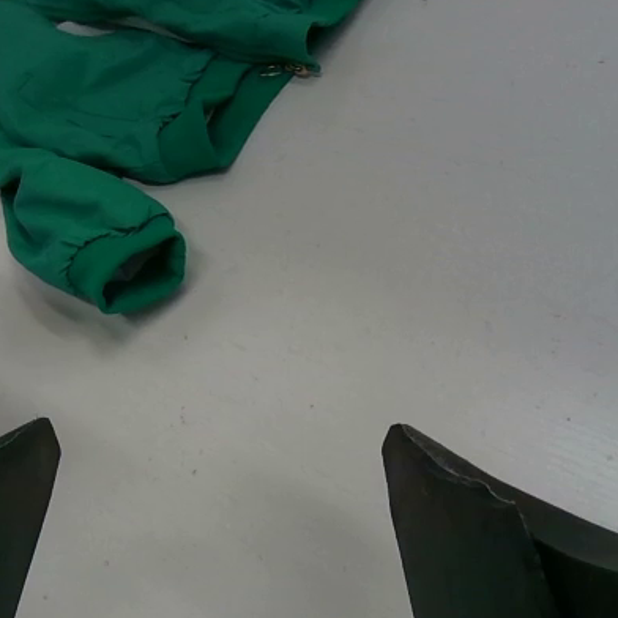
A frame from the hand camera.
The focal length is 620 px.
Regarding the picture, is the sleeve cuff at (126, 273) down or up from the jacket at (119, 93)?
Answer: down
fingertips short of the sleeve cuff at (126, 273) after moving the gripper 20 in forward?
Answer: no
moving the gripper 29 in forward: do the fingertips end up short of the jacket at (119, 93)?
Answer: no
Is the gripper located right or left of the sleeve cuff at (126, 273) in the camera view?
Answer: right
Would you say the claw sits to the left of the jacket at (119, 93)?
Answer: no
